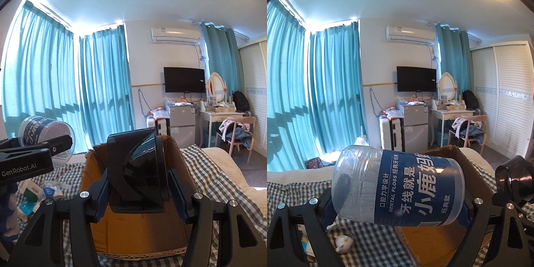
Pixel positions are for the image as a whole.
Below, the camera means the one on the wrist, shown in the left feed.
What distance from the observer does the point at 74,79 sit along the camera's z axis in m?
1.923

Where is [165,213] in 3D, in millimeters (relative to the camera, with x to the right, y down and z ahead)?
(84, 218, 288)

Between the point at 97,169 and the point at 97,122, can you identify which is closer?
the point at 97,169

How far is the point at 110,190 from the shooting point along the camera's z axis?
92 mm

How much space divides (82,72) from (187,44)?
1.964 m

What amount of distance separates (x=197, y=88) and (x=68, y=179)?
217.4cm

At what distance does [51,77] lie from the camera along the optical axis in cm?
126.4

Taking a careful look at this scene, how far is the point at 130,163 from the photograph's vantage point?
3.79 inches

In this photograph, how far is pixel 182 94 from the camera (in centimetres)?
194.8

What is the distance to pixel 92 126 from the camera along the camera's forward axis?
2.321 metres

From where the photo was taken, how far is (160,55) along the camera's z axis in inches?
71.69

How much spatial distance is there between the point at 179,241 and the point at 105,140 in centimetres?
227.9

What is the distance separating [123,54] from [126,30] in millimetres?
513

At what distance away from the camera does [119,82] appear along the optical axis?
81.69 inches

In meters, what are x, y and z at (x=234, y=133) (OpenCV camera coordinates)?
(1.207, -0.015, 1.176)

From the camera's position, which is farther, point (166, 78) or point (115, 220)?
point (166, 78)

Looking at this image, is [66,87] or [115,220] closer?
[115,220]
